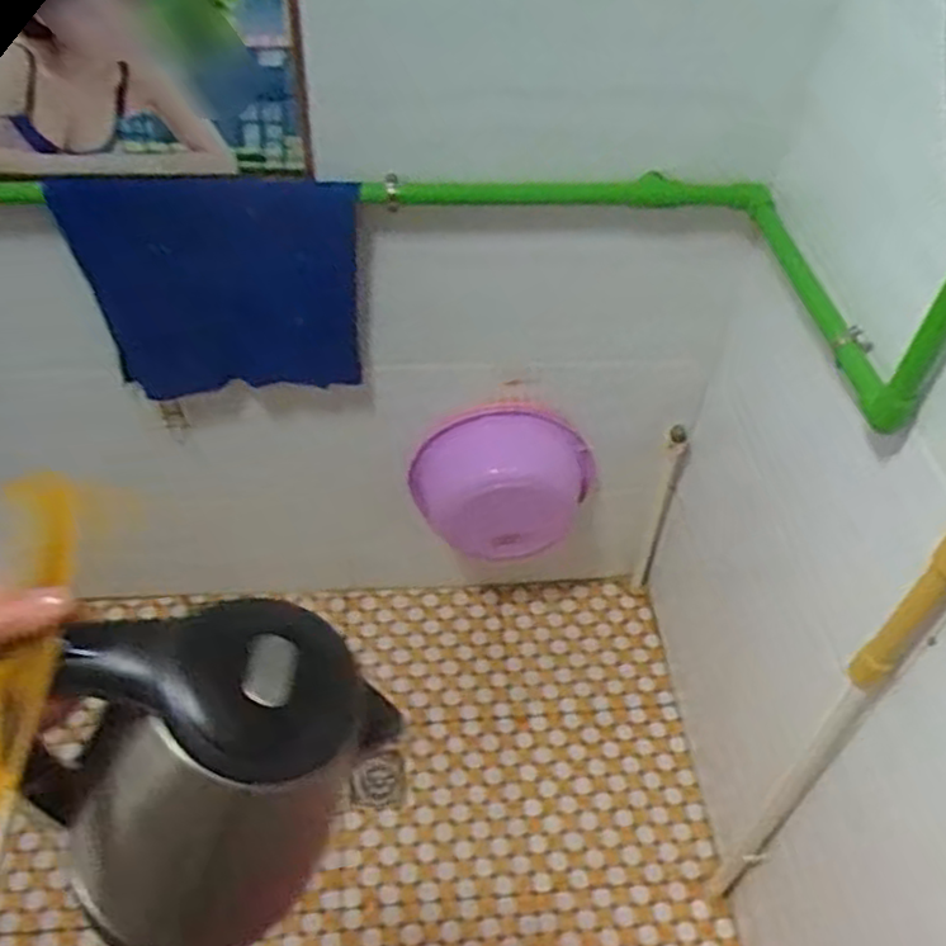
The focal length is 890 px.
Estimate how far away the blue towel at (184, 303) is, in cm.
124.7
